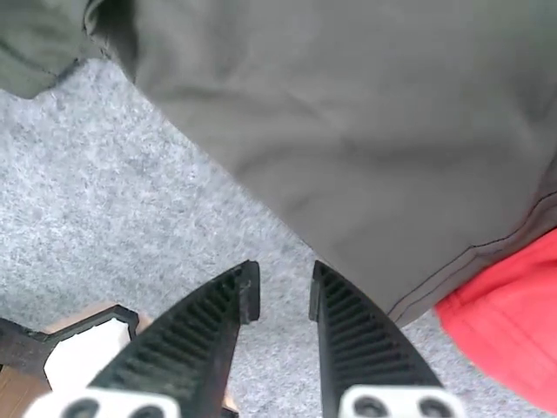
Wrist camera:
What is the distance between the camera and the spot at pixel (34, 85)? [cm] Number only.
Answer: 17.8
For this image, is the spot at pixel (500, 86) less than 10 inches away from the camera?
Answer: Yep
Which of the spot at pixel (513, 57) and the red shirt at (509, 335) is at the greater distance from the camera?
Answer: red shirt at (509, 335)
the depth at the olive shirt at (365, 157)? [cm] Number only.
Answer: 18.7
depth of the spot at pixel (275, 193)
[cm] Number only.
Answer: 19.8
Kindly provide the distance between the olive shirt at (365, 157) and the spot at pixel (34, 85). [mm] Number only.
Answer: 155
